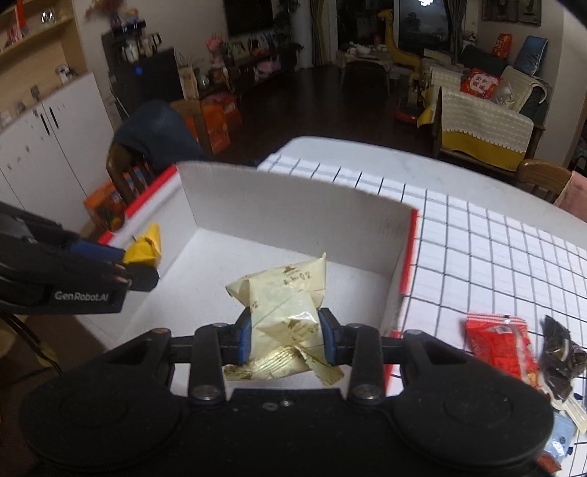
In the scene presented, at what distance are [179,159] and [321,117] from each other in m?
1.884

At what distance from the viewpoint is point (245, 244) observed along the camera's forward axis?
34.9cm

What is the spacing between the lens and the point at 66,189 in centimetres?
124.1

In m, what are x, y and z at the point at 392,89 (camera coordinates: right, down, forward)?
(1.275, -1.965, 2.760)

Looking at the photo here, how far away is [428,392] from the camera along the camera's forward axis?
5.2cm

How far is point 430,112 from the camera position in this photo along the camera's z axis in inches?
60.55

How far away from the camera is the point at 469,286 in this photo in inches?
11.06

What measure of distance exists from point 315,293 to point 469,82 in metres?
2.538

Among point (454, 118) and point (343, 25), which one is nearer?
point (454, 118)

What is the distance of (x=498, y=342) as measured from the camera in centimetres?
20.1

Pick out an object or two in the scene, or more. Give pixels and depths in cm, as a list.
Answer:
- cream wrapper (284, 312): 12.9 cm
- smooth checked cloth (477, 249): 31.5 cm

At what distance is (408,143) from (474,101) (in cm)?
68.7

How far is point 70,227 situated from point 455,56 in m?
5.018

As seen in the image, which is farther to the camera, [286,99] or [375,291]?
[286,99]

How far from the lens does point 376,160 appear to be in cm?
46.3

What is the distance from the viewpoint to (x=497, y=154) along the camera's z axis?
1.362 metres

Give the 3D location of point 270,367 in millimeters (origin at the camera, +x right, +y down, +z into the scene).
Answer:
(-8, 54, 119)

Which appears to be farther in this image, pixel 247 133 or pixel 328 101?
pixel 328 101
